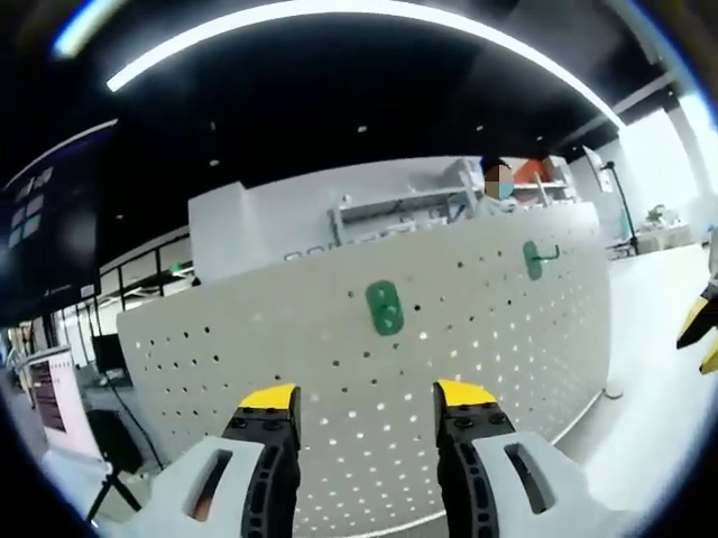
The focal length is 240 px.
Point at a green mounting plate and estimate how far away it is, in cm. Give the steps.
Pixel: (384, 307)
Edges: (377, 281), (392, 334)
Apparent span = √((392 - 377)² + (334 - 281)²) = 55 px
Physical span ≈ 4.6 cm
Distance = focal length × physical span / apparent span = 240 × 4.6 / 55 = 20.1 cm
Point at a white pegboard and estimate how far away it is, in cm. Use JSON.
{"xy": [292, 370], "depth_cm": 17.9}
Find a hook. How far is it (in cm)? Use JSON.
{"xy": [536, 258], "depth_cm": 22.0}
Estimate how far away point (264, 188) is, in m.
2.633
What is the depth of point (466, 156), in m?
2.989
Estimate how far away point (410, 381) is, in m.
0.192
